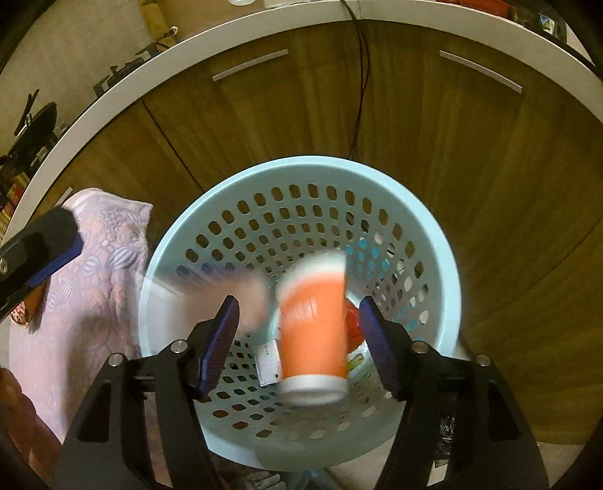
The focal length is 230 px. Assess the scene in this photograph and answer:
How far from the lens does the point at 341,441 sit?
106mm

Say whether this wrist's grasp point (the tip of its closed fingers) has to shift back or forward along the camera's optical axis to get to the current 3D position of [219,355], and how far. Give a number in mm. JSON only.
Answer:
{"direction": "back", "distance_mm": 49}

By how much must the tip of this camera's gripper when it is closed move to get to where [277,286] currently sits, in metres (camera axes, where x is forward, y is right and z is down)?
(0.230, -0.038, 0.027)

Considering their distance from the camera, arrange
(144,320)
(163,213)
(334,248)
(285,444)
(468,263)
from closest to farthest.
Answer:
(285,444) → (144,320) → (334,248) → (468,263) → (163,213)

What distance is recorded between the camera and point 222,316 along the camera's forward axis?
0.09 metres

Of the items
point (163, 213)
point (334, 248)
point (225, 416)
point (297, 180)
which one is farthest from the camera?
point (163, 213)

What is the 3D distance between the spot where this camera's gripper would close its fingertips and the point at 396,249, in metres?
0.12

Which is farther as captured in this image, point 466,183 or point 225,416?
point 466,183

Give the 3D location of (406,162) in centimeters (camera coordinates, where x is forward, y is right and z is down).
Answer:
(48.1, 24.6, -19.6)

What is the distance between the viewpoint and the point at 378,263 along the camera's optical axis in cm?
25.9

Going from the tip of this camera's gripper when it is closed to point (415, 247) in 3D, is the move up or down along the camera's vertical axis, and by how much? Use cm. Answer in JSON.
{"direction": "up", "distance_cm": 3.5}

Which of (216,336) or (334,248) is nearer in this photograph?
(216,336)

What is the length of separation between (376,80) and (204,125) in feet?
1.21

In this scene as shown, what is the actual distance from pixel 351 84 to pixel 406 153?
198 millimetres

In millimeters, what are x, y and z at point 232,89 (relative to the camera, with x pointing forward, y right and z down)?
(335, -123, -282)

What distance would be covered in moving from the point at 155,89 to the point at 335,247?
398mm

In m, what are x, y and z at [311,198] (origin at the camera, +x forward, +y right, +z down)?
(0.253, 0.011, -0.053)

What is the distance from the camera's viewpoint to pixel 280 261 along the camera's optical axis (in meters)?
0.34

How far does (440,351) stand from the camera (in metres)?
0.11

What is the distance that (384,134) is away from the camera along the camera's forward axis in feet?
1.59

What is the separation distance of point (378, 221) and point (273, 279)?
19.7 cm

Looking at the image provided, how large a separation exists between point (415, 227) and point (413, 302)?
0.218 feet

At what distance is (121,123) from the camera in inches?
10.76

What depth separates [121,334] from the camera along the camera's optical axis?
0.14m

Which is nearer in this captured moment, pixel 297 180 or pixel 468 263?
pixel 297 180

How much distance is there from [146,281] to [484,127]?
0.47 m

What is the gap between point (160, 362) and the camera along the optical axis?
6.2 cm
